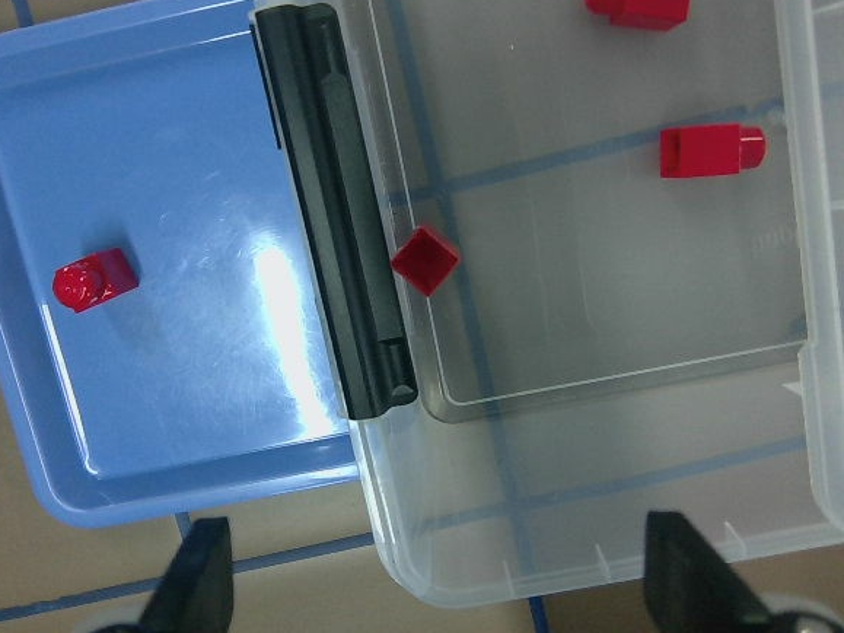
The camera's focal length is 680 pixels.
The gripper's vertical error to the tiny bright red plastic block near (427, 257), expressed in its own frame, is 5 centimetres up.
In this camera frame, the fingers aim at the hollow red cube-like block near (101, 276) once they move up.
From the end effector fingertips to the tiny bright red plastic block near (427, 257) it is 25 centimetres.
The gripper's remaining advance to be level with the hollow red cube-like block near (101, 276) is 28 centimetres.
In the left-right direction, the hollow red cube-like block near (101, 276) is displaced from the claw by 19 centimetres left.
